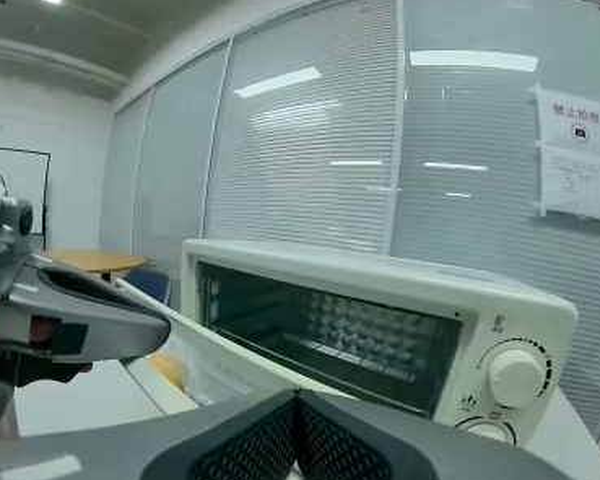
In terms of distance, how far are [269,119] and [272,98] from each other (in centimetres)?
12.4

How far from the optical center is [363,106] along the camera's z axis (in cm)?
96.6

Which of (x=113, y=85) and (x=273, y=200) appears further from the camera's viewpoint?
(x=113, y=85)

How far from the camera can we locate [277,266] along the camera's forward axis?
0.230 meters

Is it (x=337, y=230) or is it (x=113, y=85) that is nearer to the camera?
(x=337, y=230)

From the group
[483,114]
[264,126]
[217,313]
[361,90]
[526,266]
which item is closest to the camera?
[217,313]

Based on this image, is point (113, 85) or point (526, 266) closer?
point (526, 266)

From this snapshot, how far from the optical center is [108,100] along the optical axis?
253.0 centimetres

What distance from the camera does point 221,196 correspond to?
4.464ft

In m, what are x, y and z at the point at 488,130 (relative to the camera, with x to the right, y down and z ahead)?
(0.659, -0.404, 0.718)

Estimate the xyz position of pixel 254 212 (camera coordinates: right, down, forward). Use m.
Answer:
(-0.229, -0.142, 1.231)

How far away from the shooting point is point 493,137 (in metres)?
0.710

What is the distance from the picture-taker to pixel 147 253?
180.4 cm

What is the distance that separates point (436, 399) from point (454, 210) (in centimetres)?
78.1

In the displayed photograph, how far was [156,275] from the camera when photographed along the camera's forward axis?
1.015 m

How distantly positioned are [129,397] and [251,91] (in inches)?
58.25

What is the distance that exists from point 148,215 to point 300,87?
58.56 inches

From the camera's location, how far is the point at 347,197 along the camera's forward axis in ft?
3.228

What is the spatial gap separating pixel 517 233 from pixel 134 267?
1996mm

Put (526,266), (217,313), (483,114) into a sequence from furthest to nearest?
1. (483,114)
2. (526,266)
3. (217,313)

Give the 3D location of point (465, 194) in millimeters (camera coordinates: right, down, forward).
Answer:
(573, -171, 759)

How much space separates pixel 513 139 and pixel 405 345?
2.727ft

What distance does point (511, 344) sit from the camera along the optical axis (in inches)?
4.75
